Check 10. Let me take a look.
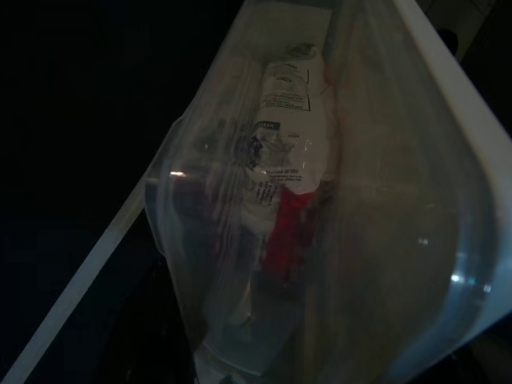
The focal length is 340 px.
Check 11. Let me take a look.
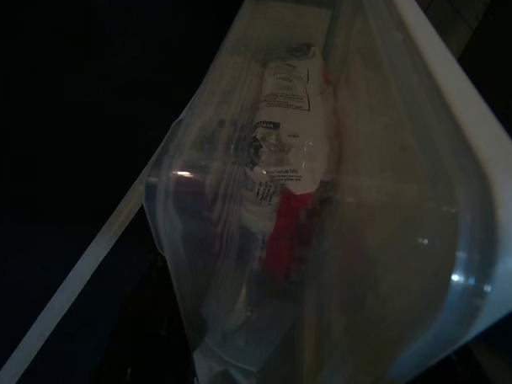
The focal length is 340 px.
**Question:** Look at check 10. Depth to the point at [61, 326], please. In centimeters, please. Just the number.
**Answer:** 57.2

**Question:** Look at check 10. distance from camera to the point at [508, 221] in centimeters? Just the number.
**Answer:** 9.0

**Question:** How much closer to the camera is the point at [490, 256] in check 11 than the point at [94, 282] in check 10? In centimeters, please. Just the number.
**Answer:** 49.6

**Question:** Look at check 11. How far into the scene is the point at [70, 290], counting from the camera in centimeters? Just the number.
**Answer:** 57.2

